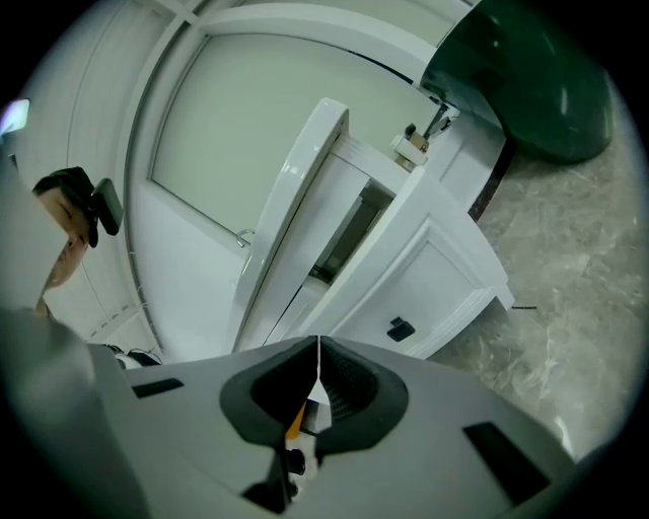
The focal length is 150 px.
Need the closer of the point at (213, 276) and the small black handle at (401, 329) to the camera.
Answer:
The small black handle at (401, 329)
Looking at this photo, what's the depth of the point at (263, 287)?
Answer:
Roughly 0.383 m
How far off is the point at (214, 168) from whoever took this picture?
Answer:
Roughly 0.879 m
